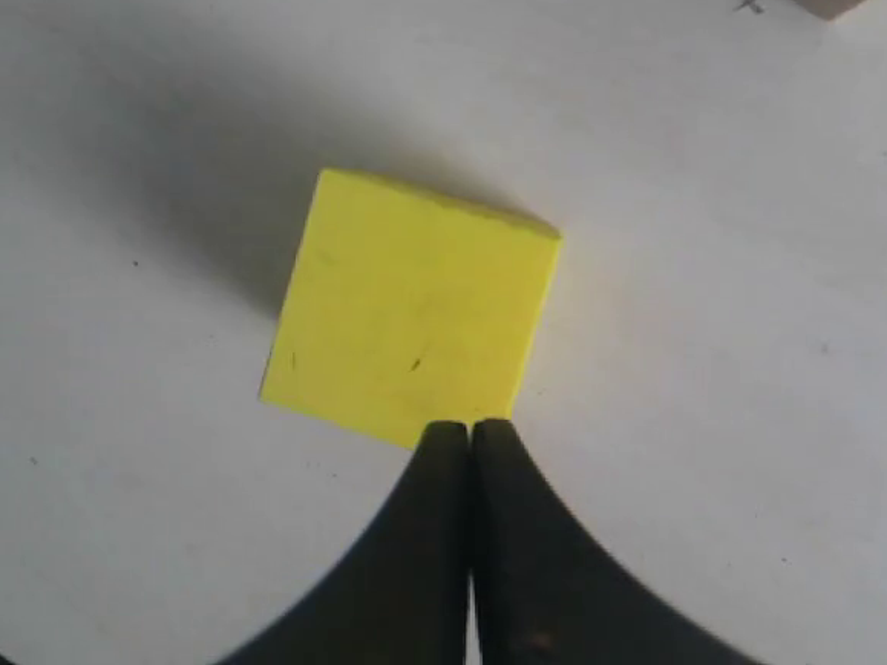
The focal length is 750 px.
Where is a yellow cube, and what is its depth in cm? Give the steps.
Pixel: (420, 285)
Edge pixels: (290, 282), (528, 350)
Apparent size = √((528 − 290)² + (350 − 282)²) = 248 px
True size ≈ 5.8 cm
Distance = focal length × true size ÷ apparent size = 750 × 5.8 ÷ 248 = 17.5 cm
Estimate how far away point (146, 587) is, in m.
0.26
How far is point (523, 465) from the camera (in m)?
0.10
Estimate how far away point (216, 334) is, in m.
0.25
